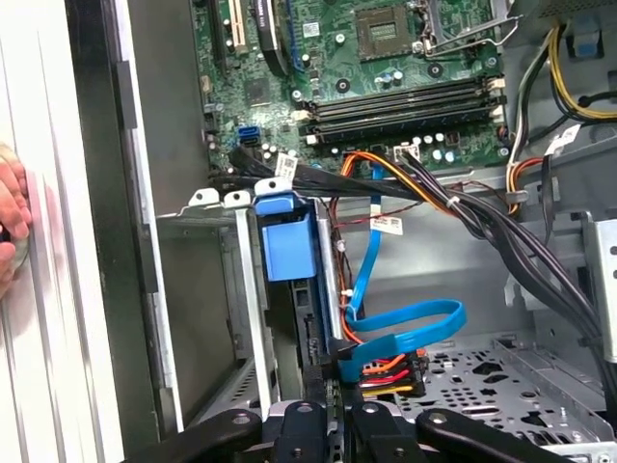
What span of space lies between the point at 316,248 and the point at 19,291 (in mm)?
342

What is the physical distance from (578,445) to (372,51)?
11.41 inches

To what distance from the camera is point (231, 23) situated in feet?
1.02

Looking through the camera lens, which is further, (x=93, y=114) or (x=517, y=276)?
(x=517, y=276)

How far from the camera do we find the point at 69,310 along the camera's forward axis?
36.5 cm

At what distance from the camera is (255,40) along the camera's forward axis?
0.32m

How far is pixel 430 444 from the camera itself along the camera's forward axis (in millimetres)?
105

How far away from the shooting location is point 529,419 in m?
0.20

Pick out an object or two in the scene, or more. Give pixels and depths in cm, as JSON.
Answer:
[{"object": "drive cage", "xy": [207, 280], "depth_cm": 29.4}, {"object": "disk", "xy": [286, 241], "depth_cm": 18.0}]

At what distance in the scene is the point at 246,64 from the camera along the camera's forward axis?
324mm

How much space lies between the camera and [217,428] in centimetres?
10.2

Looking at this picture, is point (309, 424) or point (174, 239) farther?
point (174, 239)

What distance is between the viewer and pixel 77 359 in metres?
0.36

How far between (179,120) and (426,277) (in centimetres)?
23.3

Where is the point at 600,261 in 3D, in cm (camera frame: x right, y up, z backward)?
(12.5, -1.1, -16.1)

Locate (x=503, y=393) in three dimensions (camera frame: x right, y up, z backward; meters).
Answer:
(0.122, -0.097, -0.234)

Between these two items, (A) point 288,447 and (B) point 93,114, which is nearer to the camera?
(A) point 288,447

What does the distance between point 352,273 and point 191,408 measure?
0.17 m
